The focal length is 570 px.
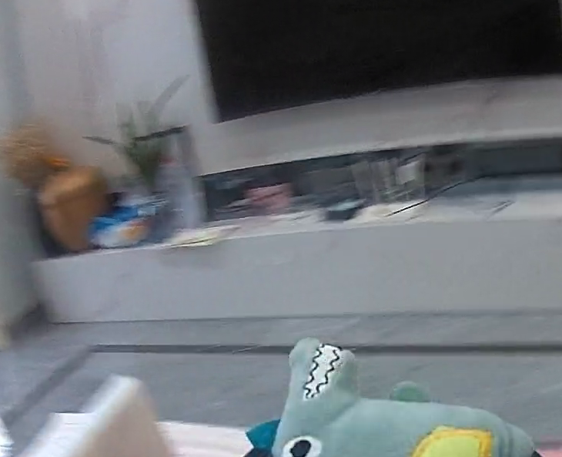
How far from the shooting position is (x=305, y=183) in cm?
203.2

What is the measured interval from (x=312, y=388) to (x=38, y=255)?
2610mm

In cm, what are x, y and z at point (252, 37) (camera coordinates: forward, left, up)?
(185.6, 11.1, 63.3)

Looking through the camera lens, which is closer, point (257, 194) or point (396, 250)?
point (396, 250)

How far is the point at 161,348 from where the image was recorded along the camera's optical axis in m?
1.96

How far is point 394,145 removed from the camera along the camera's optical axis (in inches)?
73.10

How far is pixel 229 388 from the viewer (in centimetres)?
160.0

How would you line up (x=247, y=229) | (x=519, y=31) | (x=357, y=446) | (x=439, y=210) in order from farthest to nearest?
(x=247, y=229) > (x=439, y=210) > (x=519, y=31) > (x=357, y=446)

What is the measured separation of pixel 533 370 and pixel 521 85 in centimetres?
86.1

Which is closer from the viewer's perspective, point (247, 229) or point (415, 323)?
point (415, 323)

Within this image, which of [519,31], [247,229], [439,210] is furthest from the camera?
[247,229]

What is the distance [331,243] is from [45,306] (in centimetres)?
143.9

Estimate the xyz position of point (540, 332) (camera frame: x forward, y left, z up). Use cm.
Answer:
(150.3, -73.1, -28.4)

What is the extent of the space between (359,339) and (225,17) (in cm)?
114.8

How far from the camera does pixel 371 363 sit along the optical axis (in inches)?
61.16

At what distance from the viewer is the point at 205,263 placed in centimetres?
200.1

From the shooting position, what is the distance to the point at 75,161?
2.48 m

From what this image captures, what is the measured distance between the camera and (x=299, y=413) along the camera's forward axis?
12.7 centimetres

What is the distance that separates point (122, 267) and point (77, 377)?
462 mm

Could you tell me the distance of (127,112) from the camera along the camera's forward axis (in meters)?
2.27

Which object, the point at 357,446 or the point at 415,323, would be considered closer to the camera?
the point at 357,446

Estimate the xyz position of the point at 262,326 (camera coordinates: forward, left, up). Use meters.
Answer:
(1.948, 0.066, -0.327)

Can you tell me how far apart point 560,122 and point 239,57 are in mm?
1052
